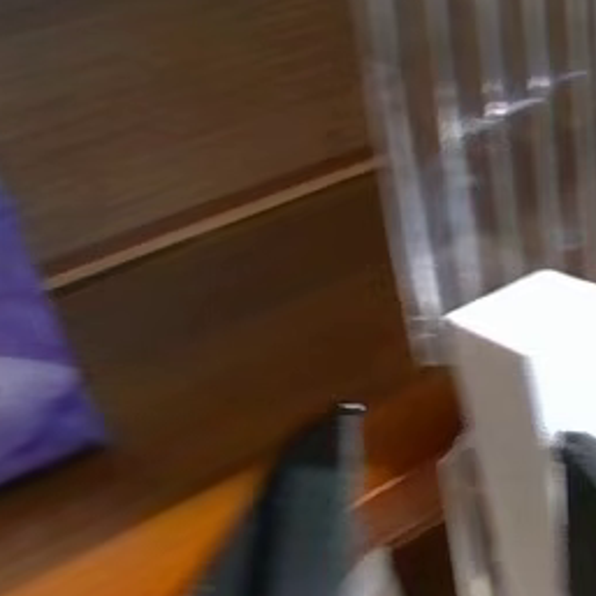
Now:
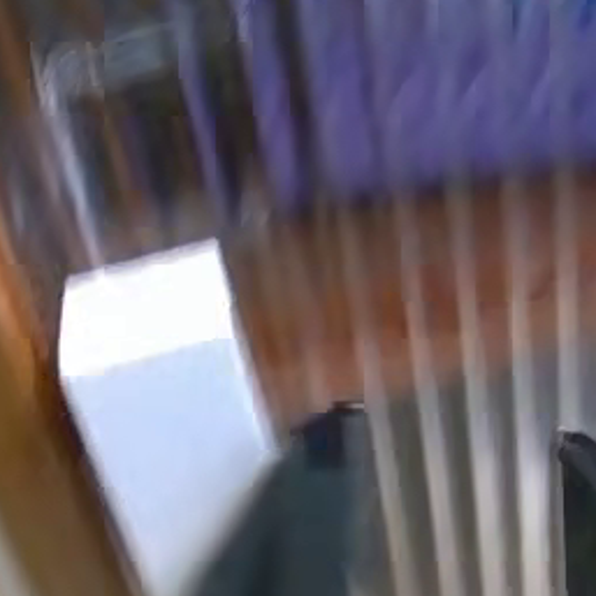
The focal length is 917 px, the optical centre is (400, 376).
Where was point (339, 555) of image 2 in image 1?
on the gripper
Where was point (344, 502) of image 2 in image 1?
on the gripper
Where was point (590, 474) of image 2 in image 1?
on the gripper
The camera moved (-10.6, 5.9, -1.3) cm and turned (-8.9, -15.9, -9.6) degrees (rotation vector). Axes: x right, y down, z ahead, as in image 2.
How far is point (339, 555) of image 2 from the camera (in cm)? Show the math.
Match in image 1: it moves with the camera, so can't triangulate
Depth by eye ≈ 8.3 cm
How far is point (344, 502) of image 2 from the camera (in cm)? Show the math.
Match in image 1: it moves with the camera, so can't triangulate
Depth by eye ≈ 9.1 cm
